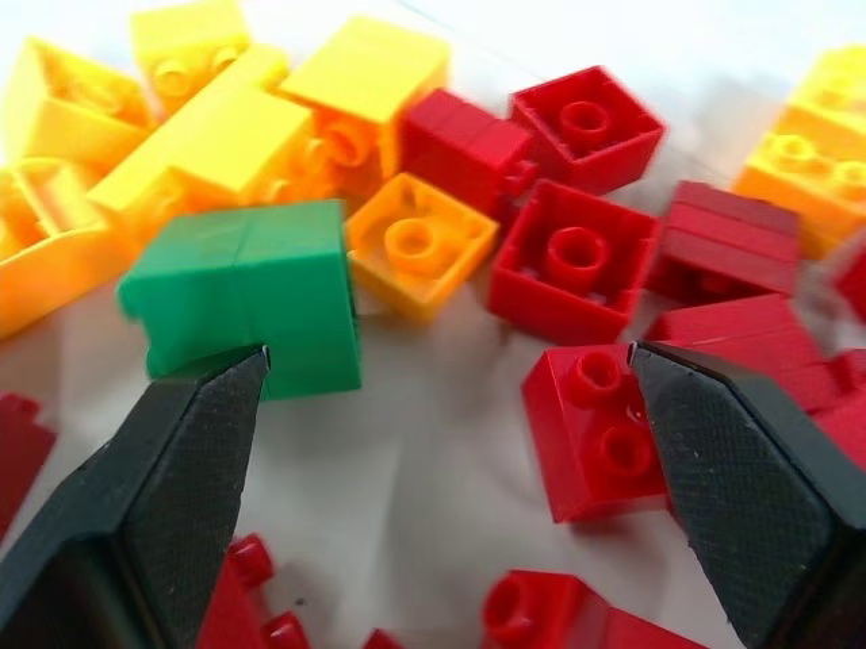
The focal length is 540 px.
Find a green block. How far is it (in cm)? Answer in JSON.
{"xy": [233, 277], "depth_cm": 9.6}
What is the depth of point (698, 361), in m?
0.09
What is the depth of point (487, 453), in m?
0.12
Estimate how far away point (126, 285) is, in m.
0.10
